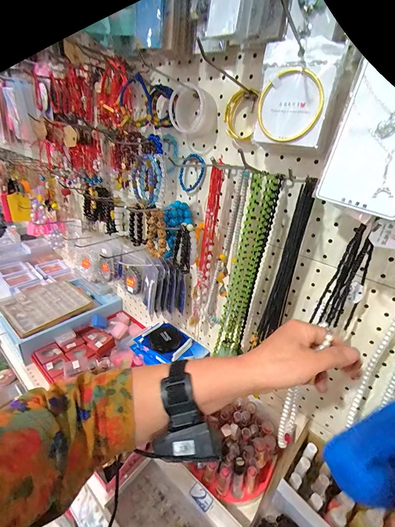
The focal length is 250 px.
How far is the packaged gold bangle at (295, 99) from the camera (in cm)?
30.2
